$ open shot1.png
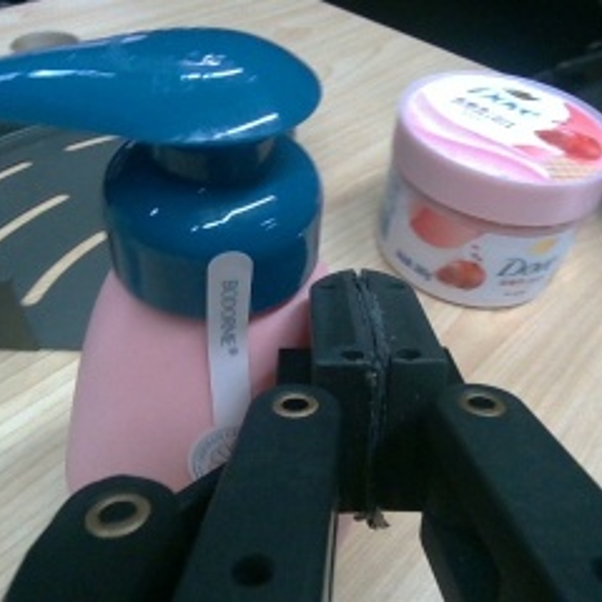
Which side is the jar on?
Right
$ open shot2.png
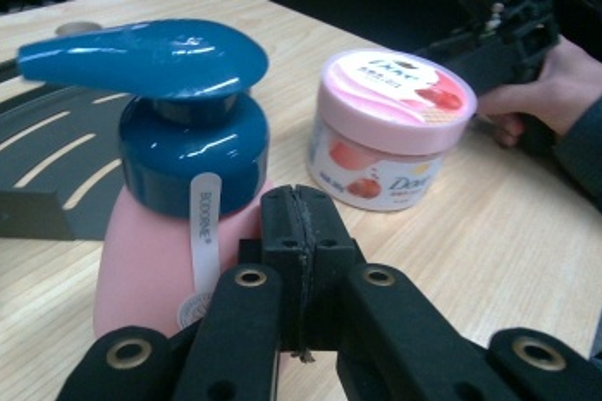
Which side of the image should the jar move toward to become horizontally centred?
Left
